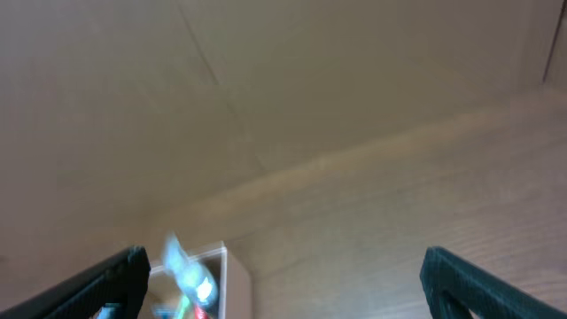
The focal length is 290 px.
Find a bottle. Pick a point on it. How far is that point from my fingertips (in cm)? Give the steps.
Where the fingertips would meet: at (280, 264), depth ≈ 9.5 cm
Bottle: at (196, 280), depth ≈ 41.5 cm
Forward = object depth - fingertip depth = 41.5 - 9.5 = 32.0 cm
Right of the fingertips ≈ -12.3 cm
Down from the fingertips ≈ 14.2 cm
Total distance = √(forward² + right² + down²) = √(32.0² + (-12.3)² + 14.2²) = 37.1 cm
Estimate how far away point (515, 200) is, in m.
0.455
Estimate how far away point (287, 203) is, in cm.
62.1
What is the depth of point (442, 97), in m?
0.599
